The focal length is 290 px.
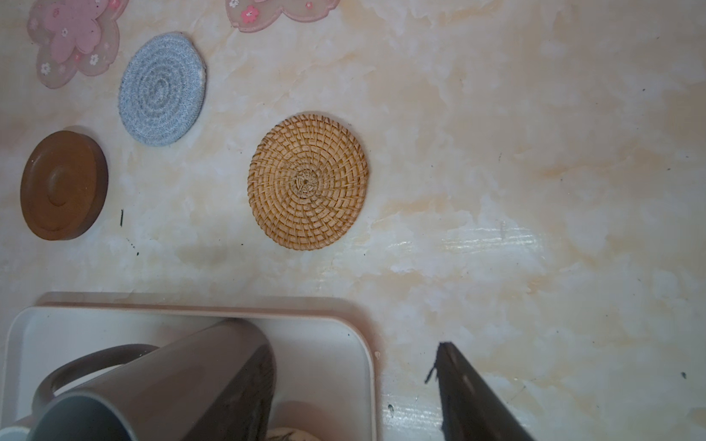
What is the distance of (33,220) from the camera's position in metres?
0.307

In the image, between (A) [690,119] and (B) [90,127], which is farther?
(B) [90,127]

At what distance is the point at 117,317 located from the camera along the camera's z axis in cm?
28.5

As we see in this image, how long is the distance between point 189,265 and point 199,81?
0.538ft

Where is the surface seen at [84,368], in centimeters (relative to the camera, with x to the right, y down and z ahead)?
(-18.1, 9.2, 20.1)

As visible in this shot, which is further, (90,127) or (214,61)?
(90,127)

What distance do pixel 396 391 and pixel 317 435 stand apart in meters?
0.071

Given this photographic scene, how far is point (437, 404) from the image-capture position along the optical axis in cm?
21.5

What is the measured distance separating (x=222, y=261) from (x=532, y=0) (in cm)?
32.1

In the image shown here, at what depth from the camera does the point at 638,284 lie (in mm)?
187

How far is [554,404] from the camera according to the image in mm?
198

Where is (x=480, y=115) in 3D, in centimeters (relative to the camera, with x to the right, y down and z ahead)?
(9.7, -7.5, 21.1)

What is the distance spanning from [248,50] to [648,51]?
314mm

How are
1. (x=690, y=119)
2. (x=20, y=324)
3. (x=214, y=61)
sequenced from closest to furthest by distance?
1. (x=690, y=119)
2. (x=214, y=61)
3. (x=20, y=324)

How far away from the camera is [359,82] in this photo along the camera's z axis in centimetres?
23.5

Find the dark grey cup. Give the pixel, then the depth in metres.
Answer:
(153, 399), 0.151 metres

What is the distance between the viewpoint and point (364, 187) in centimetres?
22.7

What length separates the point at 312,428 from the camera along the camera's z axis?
235 mm
